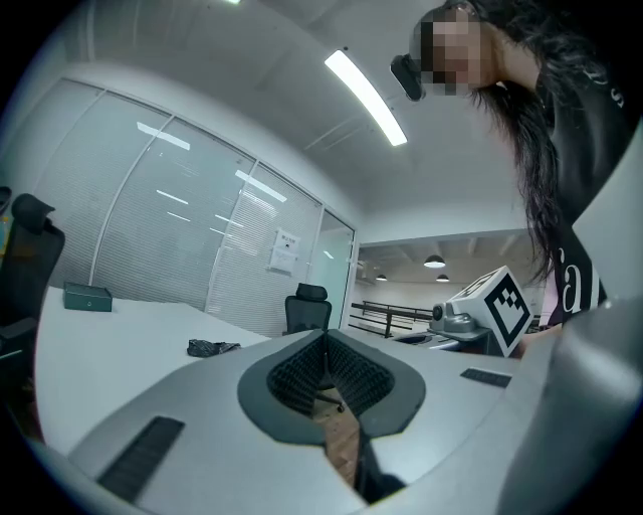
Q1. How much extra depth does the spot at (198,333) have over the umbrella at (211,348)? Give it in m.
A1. 0.13m

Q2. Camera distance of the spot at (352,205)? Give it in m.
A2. 2.73m

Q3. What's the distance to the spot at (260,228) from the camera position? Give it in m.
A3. 1.51m

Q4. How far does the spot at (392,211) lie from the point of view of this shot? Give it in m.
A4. 2.51m

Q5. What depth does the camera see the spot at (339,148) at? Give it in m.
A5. 2.40m

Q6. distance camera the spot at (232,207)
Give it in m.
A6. 1.30m

